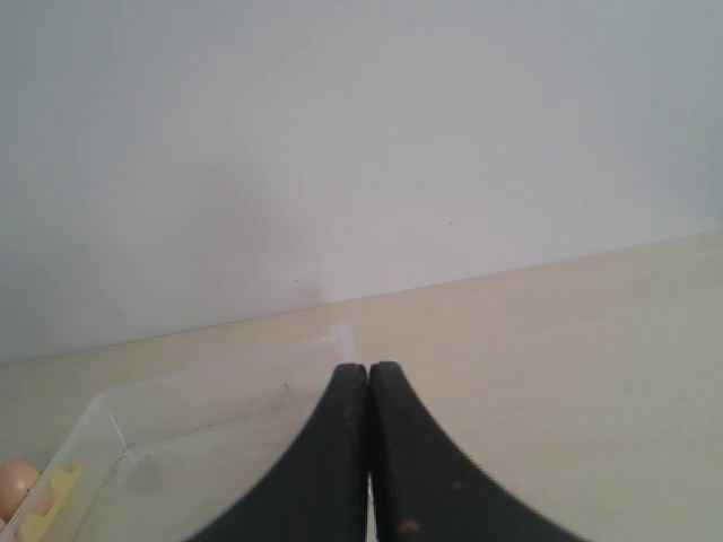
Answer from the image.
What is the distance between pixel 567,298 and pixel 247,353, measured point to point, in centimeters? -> The distance is about 37.2 centimeters.
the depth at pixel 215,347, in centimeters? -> Depth: 68.6 centimeters.
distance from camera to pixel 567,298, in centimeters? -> The camera is 63.0 centimeters from pixel 567,298.
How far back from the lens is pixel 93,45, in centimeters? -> Roughly 60.0 centimeters from the viewpoint.
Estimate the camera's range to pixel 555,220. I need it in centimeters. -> Pixel 555,220 sits about 69.6 centimeters away.
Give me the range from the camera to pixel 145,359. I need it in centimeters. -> Close to 69.2 centimeters.
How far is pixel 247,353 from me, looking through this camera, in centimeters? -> It's about 65.4 centimeters away.
